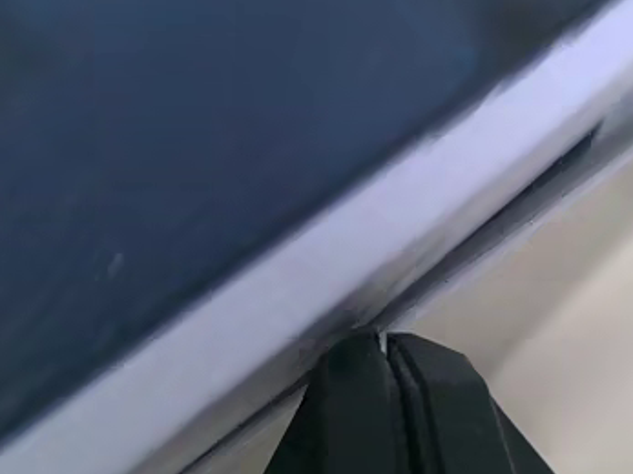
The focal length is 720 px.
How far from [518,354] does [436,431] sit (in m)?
0.067

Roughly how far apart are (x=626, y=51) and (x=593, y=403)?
0.213ft

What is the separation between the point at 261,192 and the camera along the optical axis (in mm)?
88

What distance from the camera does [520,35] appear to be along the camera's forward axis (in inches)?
3.88

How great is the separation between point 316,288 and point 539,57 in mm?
44

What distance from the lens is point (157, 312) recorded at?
0.262 feet

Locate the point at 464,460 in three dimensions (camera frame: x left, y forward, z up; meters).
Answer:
(-0.014, 0.065, -0.021)

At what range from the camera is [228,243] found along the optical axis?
8.5 centimetres

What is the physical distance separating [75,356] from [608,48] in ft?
0.257

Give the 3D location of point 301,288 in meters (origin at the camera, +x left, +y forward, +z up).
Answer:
(0.002, 0.080, -0.006)

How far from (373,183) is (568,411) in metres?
0.070

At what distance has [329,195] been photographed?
8.8 centimetres

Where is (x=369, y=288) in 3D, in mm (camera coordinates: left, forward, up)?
(-6, 86, -6)

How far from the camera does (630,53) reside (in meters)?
0.099

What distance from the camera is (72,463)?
0.230 feet

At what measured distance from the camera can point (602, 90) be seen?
9.8cm

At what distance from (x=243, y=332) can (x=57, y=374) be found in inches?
0.80

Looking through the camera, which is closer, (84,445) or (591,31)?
(84,445)

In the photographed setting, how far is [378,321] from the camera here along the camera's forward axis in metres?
0.101
